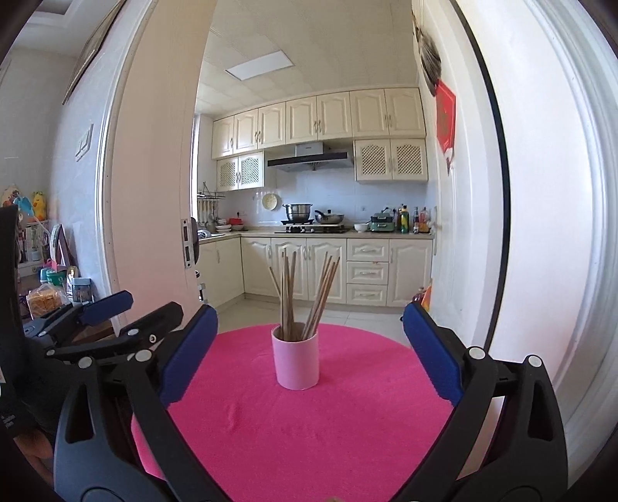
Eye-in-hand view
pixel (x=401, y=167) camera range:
2.23 metres.
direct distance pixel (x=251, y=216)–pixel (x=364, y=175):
1.64 metres.
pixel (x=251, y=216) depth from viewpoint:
3.21 metres.
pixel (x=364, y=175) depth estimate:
2.38 metres.
